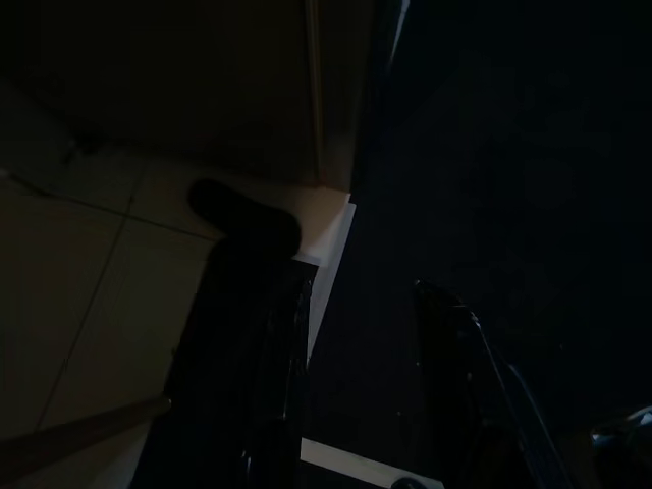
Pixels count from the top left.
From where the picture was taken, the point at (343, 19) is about 345 mm away.
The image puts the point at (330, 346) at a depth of 685 mm.
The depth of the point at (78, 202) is 779 mm.
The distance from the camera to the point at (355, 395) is 666 mm.
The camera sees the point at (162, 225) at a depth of 751 mm.
